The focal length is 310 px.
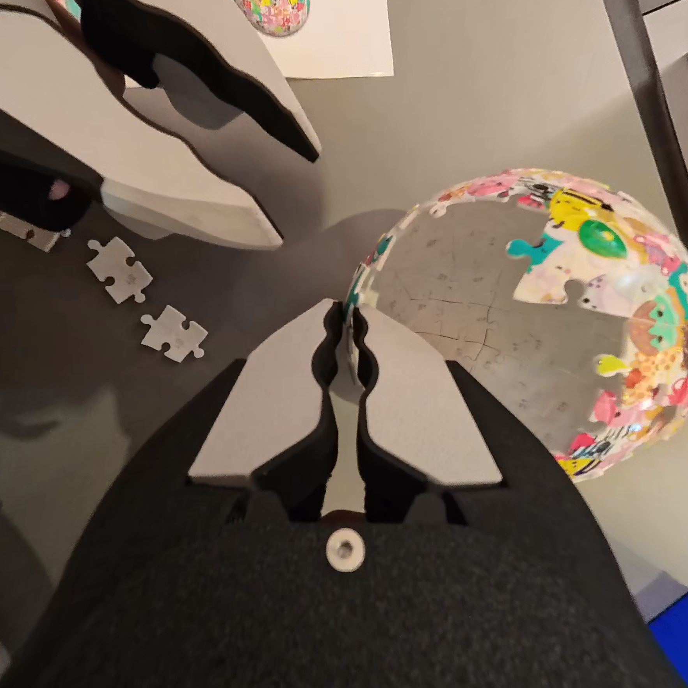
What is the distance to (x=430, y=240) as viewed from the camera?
0.10 m

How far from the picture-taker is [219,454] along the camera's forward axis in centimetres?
6.9

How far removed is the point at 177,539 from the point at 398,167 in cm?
21.4

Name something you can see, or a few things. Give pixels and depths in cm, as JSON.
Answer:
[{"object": "ball", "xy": [542, 322], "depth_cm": 8.1}]

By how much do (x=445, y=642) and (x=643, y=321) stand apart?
0.273 ft

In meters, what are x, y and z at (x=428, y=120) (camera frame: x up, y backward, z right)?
(0.145, -0.195, 0.054)

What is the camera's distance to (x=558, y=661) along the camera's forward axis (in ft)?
0.13

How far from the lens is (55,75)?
0.258 ft

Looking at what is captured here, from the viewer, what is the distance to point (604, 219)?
83 mm

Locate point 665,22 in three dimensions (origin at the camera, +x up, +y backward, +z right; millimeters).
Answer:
(222, -202, 221)

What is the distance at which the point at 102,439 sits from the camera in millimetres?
196

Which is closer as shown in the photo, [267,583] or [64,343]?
[267,583]

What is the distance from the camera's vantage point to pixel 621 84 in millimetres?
204

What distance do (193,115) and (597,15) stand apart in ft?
0.89

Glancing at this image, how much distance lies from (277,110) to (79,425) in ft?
0.68

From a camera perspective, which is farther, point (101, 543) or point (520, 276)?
point (520, 276)

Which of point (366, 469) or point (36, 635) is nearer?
point (36, 635)

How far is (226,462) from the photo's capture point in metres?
0.07
